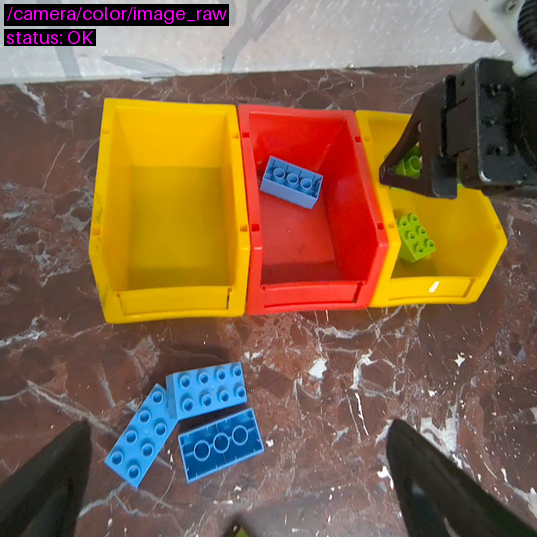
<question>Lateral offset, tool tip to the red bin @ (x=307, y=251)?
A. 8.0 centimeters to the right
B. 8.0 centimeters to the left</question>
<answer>A. 8.0 centimeters to the right</answer>
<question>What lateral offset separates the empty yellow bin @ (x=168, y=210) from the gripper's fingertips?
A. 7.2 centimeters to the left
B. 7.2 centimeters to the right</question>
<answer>A. 7.2 centimeters to the left</answer>
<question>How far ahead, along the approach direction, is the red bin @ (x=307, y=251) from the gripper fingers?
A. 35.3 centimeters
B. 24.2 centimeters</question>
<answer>B. 24.2 centimeters</answer>
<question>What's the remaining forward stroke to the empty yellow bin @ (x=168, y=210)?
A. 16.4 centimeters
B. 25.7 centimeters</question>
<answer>B. 25.7 centimeters</answer>
